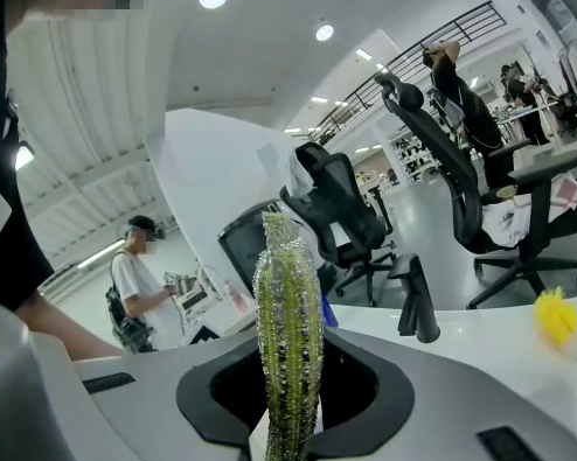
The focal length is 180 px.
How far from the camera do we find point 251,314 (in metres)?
0.861

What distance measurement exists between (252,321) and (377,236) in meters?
0.898

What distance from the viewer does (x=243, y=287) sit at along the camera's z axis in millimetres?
1706

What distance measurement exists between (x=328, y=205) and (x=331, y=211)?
0.135 ft

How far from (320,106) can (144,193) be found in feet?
19.630

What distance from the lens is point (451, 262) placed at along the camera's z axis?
3.298ft

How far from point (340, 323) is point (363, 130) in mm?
6086

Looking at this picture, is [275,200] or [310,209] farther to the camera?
[275,200]

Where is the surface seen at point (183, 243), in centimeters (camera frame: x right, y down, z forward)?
(-263.6, 29.8, 411.1)

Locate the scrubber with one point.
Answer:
[287,341]

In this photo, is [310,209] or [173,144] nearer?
[310,209]

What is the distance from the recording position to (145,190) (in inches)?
107.56

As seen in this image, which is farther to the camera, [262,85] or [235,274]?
[262,85]

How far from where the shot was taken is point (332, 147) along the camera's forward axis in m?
5.810

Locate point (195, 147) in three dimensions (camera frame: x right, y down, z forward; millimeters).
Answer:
(-1177, -1056, 2014)

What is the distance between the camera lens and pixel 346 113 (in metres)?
5.291

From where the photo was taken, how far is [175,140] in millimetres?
1899

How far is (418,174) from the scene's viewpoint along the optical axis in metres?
4.312
